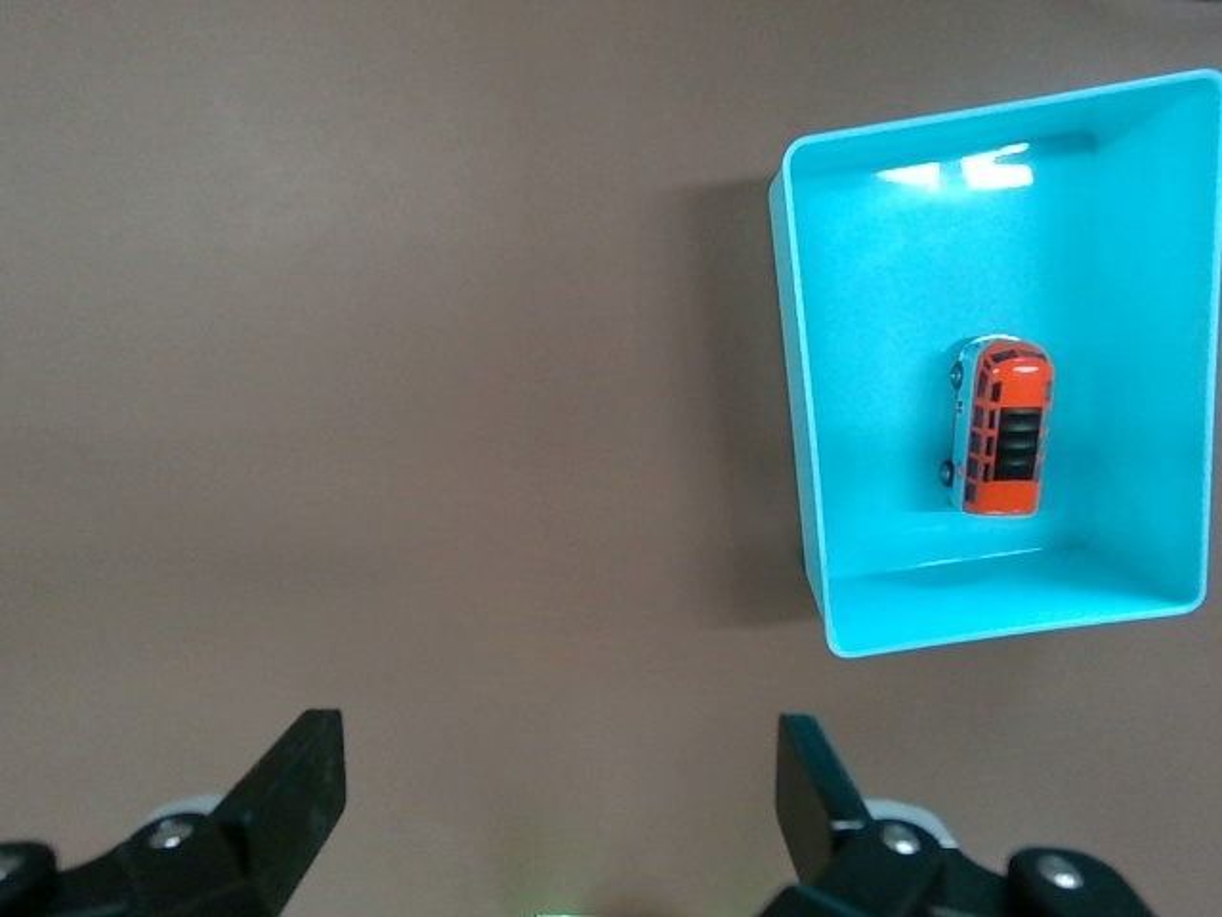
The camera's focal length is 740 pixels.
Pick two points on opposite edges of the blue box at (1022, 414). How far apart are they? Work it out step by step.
Physical size ≈ 31.7 cm
Endpoints: (992, 107), (1043, 629)
Apparent size = √((1043 - 992)² + (629 - 107)²) = 524 px
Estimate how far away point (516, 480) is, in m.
0.56
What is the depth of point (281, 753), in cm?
12.9
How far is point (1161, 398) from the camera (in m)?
0.47
